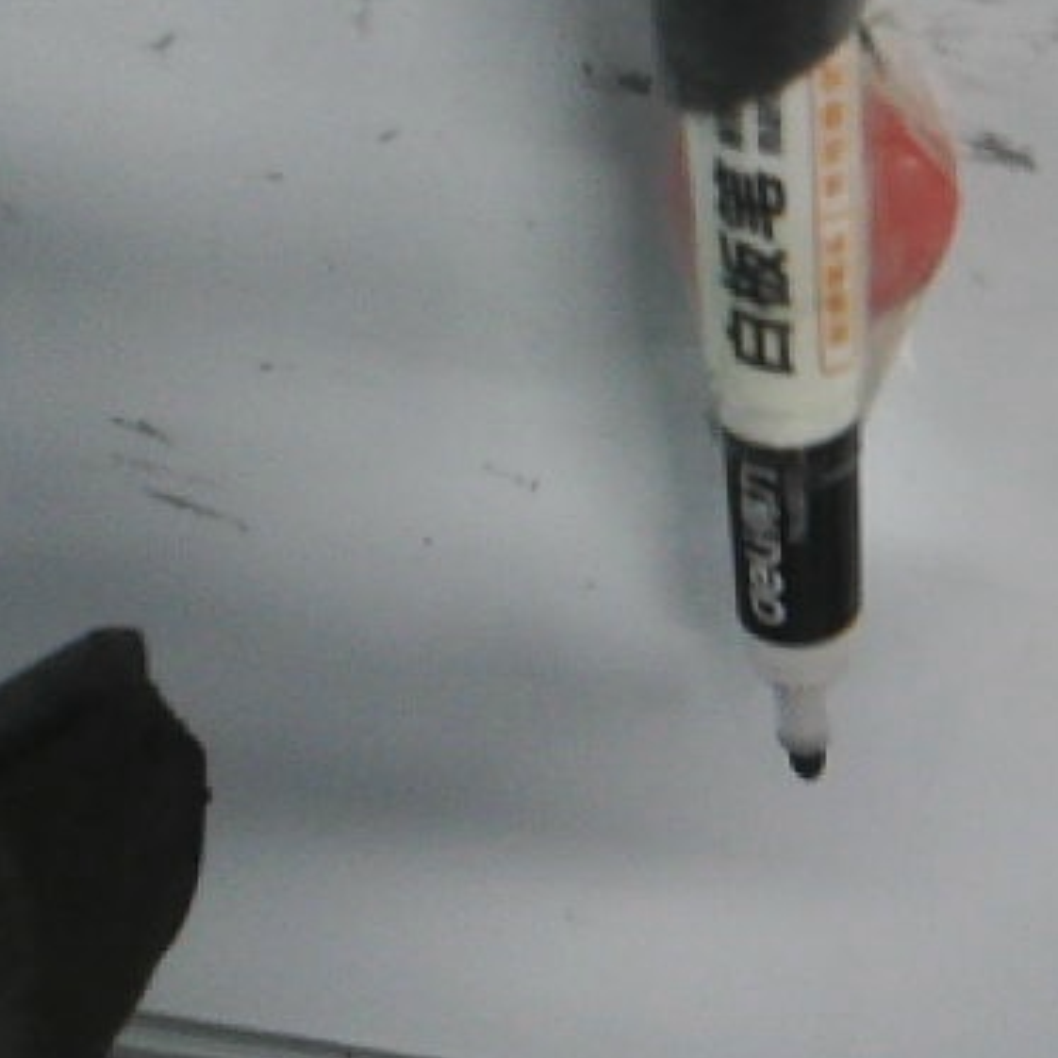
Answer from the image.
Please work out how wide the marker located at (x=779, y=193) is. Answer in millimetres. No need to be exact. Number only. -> 14
